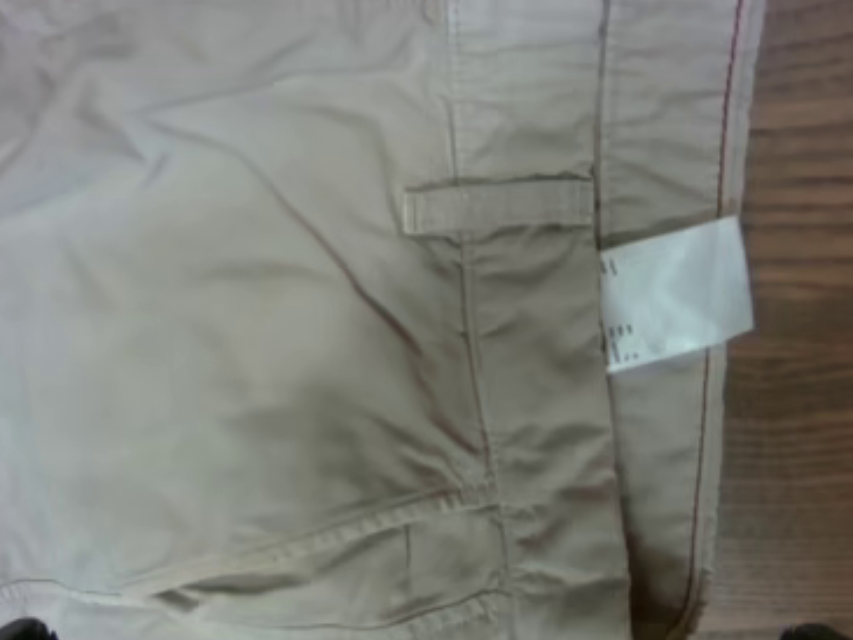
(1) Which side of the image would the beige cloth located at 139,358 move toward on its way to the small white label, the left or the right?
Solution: right
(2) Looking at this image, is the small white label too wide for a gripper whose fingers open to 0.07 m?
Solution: no
